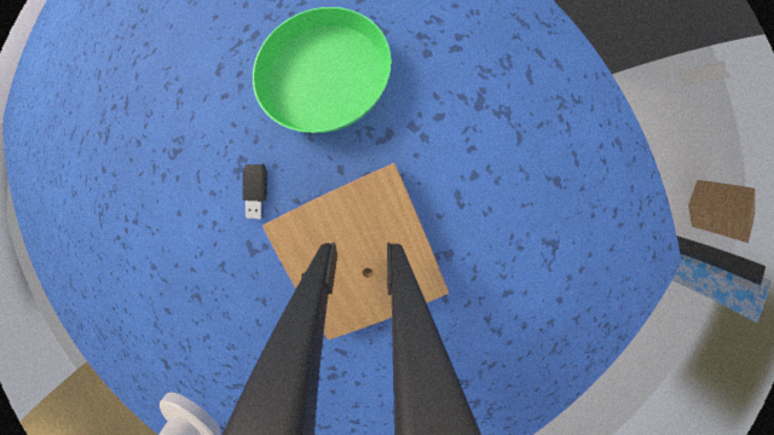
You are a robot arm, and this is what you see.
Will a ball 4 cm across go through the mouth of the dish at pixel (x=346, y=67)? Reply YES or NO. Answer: YES
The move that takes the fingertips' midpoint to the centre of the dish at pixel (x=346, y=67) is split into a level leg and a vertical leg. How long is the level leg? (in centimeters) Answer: Around 10 cm
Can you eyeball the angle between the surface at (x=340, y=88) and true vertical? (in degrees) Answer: Around 90°
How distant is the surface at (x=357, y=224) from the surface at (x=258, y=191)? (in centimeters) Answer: Around 7 cm
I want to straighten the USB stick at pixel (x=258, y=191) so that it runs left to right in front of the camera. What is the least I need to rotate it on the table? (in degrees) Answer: Around 86°
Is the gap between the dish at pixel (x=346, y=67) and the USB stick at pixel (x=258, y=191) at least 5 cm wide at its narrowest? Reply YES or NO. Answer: NO
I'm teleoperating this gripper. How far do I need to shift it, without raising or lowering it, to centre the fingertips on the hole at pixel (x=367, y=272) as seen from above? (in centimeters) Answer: Around 2 cm
